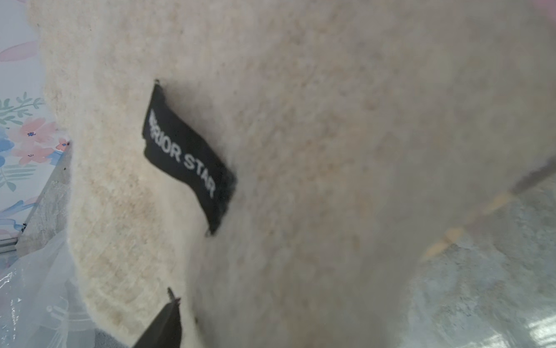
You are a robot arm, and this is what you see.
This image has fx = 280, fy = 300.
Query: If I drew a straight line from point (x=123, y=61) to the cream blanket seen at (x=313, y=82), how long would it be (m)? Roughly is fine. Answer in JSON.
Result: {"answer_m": 0.11}
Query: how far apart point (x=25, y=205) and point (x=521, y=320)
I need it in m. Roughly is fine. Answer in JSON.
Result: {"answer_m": 0.98}
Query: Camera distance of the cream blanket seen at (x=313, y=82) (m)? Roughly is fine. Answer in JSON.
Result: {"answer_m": 0.07}
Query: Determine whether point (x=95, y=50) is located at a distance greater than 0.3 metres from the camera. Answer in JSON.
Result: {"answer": false}
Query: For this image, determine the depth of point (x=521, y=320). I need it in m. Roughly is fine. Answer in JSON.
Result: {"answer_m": 0.23}
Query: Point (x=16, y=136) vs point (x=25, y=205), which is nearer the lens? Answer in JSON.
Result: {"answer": "point (x=16, y=136)"}
